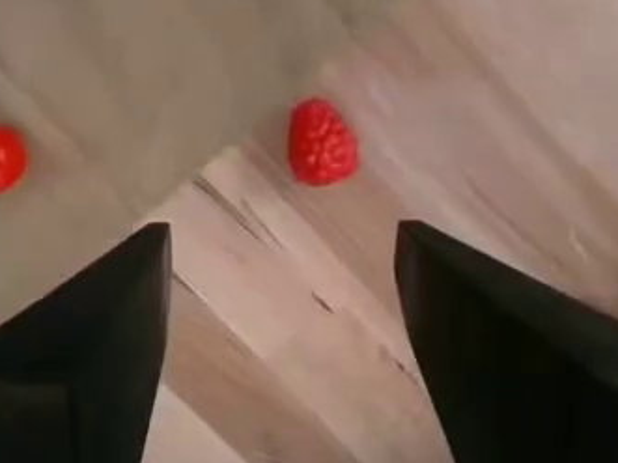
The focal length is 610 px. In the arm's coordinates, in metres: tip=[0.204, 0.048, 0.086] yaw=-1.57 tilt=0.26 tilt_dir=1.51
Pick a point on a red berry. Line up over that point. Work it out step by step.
Red berry: pixel (323, 144)
Spot straight below the gripper: (344, 97)
Error right in the picture ≈ -0.004 m
Error up in the picture ≈ -0.011 m
Picture right, in the arm's axes = (cos(yaw), sin(yaw)) = (cos(-1.57), sin(-1.57)) = (0.001, -1.000)
Picture up, in the arm's axes = (-sin(yaw), cos(yaw)) = (1.000, 0.001)
Move = error right * picture right + error up * picture up = -0.004 * (0.001, -1.000) + (-0.011) * (1.000, 0.001) = (-0.011, 0.004) m
New position = tip + move = (0.204, 0.048) + (-0.011, 0.004) = (0.193, 0.052) m
Distance to move = sqrt((-0.011)^2 + 0.004^2) = 0.012 m
Already lined up (within 0.02 m)? 0.012 < 0.02, so yes
